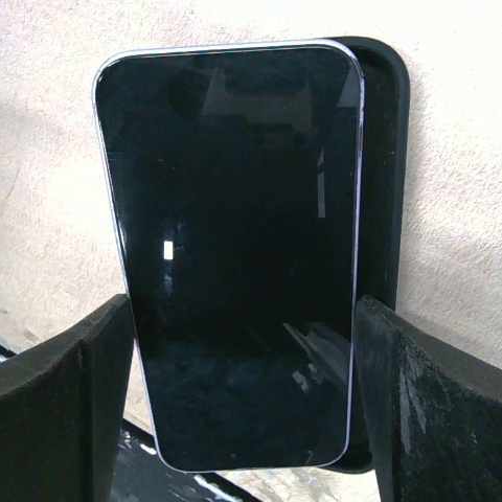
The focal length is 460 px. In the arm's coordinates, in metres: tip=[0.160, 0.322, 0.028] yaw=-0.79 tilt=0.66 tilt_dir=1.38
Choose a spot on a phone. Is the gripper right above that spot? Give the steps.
Phone: pixel (237, 241)
Spot straight below the gripper: (245, 304)
Offset right in the image ≈ 0.001 m
Offset up in the image ≈ 0.025 m
Image right, in the arm's axes = (cos(yaw), sin(yaw)) = (cos(-0.79), sin(-0.79)) = (0.704, -0.710)
Image up, in the arm's axes = (-sin(yaw), cos(yaw)) = (0.710, 0.704)
Move = offset right · image right + offset up · image up = 0.001 · (0.704, -0.710) + 0.025 · (0.710, 0.704) = (0.018, 0.017) m
Goal = tip + move = (0.160, 0.322) + (0.018, 0.017) = (0.178, 0.339) m
Length of the move = √(0.018² + 0.017²) = 0.025 m
Lined up (within 0.02 m)? 0.025 ≥ 0.02, so no
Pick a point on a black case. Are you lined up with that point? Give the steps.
Black case: pixel (387, 157)
Spot straight below the gripper: (245, 304)
Offset right in the image ≈ 0.039 m
Offset up in the image ≈ 0.049 m
Image right, in the arm's axes = (cos(yaw), sin(yaw)) = (cos(-0.79), sin(-0.79)) = (0.704, -0.710)
Image up, in the arm's axes = (-sin(yaw), cos(yaw)) = (0.710, 0.704)
Move = offset right · image right + offset up · image up = 0.039 · (0.704, -0.710) + 0.049 · (0.710, 0.704) = (0.062, 0.007) m
Goal = tip + move = (0.160, 0.322) + (0.062, 0.007) = (0.222, 0.329) m
Length of the move = √(0.062² + 0.007²) = 0.062 m
Lined up (within 0.02 m)? 0.062 ≥ 0.02, so no
